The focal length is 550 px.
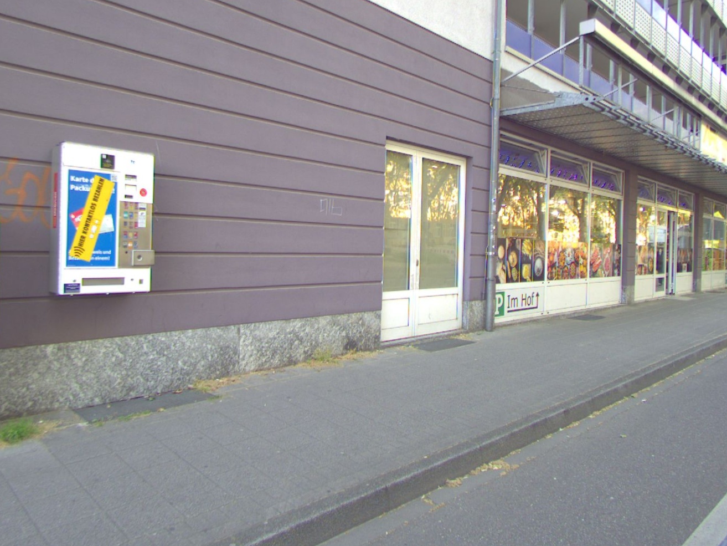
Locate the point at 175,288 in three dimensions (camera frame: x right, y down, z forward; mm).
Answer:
(-1598, 128, 4578)

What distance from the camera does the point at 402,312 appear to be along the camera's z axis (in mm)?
7093

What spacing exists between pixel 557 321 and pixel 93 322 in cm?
758

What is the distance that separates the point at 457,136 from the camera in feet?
25.0

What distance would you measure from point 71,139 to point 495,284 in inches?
242

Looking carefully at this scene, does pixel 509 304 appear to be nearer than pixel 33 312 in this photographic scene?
No

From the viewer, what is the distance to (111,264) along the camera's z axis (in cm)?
390

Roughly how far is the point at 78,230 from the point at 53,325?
2.35 ft

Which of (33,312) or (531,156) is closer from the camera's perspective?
(33,312)

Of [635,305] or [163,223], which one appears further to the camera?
[635,305]

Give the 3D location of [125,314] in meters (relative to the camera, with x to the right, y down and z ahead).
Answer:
(-1.89, 0.32, 4.26)

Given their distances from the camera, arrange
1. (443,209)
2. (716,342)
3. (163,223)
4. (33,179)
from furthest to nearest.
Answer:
(716,342), (443,209), (163,223), (33,179)

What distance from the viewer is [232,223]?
16.3 ft

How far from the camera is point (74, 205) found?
3.67m

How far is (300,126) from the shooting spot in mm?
5539

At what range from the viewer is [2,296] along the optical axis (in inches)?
142

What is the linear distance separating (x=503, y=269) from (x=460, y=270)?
1.24m

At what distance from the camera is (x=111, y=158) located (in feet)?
12.4

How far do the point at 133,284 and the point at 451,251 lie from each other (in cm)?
496

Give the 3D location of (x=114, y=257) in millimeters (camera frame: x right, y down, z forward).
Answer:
(-1826, -109, 3906)

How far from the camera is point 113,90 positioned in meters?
4.08

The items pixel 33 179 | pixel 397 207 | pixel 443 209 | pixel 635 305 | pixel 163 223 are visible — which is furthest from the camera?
pixel 635 305

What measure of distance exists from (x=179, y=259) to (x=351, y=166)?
7.65 feet
